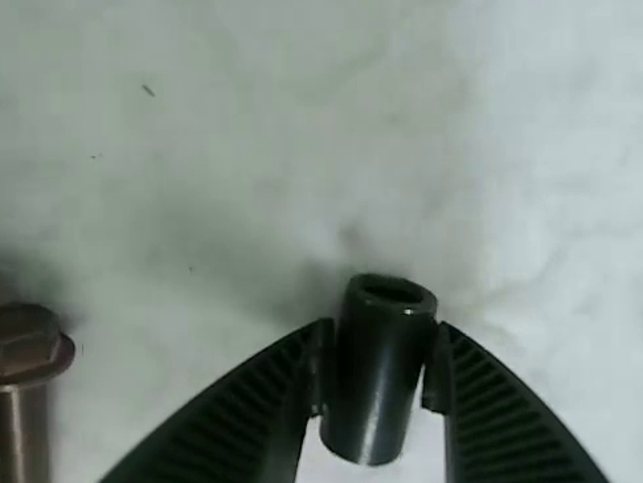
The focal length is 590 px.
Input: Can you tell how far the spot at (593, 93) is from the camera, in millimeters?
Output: 118 millimeters.
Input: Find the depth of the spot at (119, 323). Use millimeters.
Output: 137 millimeters.
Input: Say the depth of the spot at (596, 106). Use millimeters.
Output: 119 millimeters.
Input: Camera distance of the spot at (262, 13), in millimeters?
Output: 116 millimeters.
